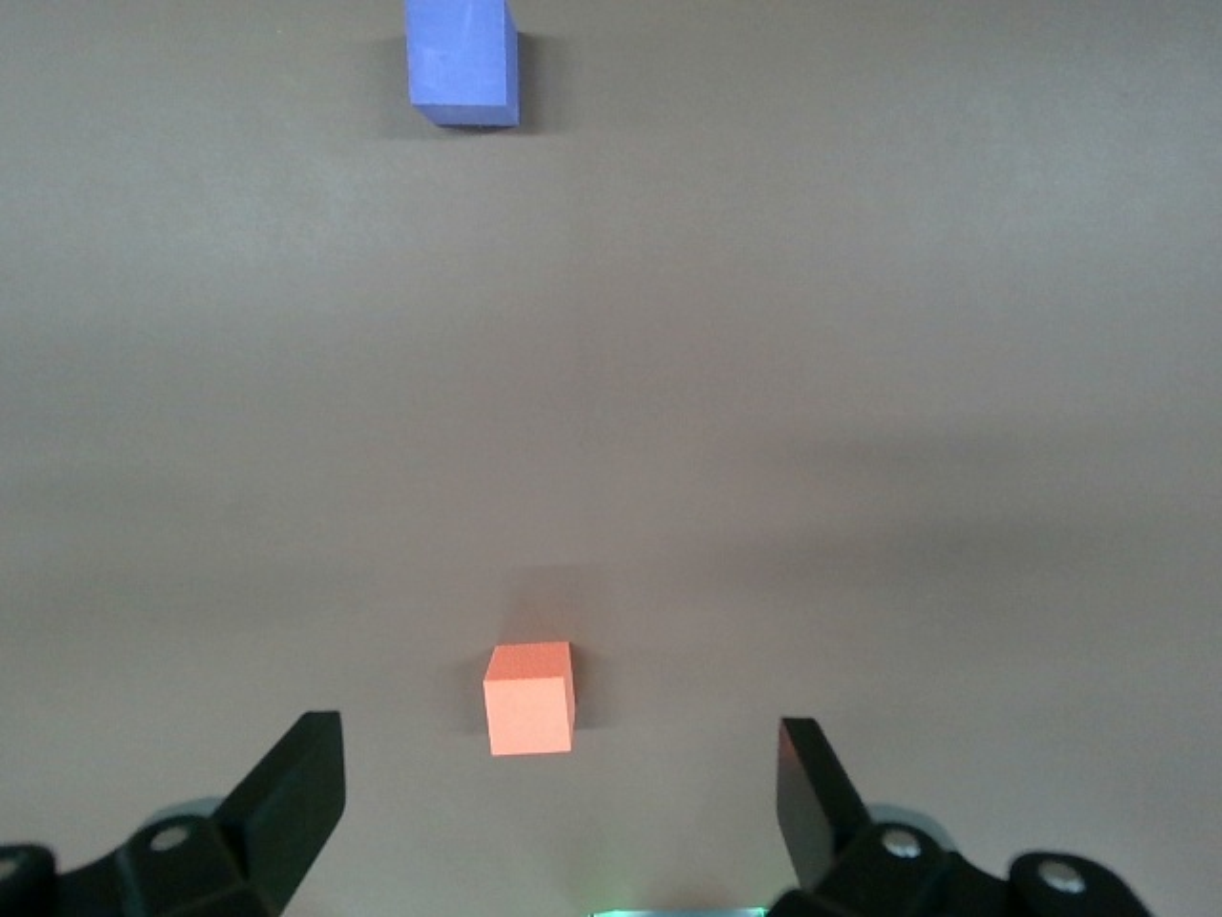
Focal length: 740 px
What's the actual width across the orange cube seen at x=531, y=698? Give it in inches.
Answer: 2.7
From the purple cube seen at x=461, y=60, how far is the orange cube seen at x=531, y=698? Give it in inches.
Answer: 16.9
